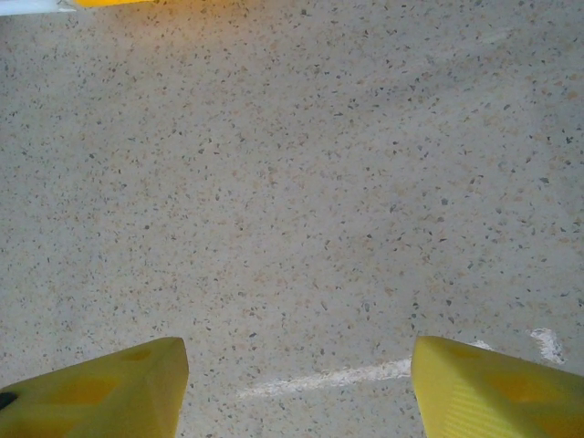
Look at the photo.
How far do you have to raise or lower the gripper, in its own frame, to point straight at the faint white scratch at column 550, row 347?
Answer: down: 72 mm
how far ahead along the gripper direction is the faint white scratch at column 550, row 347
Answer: 73 mm
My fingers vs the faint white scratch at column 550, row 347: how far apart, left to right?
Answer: right: 136 mm
